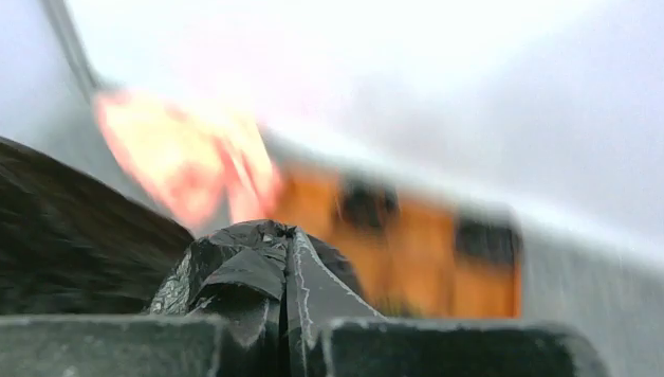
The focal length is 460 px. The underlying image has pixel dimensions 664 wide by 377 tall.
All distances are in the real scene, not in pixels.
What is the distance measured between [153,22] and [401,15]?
419mm

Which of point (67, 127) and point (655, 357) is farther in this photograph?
point (67, 127)

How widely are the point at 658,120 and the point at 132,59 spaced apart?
81.1 centimetres

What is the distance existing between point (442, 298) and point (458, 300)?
0.026m

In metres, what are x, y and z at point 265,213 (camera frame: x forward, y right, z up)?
(0.668, -0.099, -0.036)

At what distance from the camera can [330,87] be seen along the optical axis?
0.705m

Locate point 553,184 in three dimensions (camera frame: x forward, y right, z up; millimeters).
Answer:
(684, 315, 5)

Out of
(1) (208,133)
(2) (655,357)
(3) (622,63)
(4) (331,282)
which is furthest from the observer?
(1) (208,133)

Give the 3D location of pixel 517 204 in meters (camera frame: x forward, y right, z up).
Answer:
(0.735, 0.285, -0.025)

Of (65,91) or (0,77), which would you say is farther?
(65,91)

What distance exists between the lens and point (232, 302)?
0.084 metres

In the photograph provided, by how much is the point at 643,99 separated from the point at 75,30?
908 millimetres

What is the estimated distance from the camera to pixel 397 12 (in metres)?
0.590

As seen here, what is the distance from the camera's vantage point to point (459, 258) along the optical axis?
2.044ft

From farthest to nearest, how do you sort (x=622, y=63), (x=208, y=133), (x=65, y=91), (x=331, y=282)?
(x=65, y=91)
(x=208, y=133)
(x=622, y=63)
(x=331, y=282)

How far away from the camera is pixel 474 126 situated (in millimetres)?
664

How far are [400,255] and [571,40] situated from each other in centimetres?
33.0

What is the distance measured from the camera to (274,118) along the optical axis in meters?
0.791

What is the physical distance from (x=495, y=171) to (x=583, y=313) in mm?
224

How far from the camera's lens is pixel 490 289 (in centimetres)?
62.1

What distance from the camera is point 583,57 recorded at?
1.806ft

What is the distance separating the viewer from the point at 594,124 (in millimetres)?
601

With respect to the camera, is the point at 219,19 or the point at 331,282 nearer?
the point at 331,282
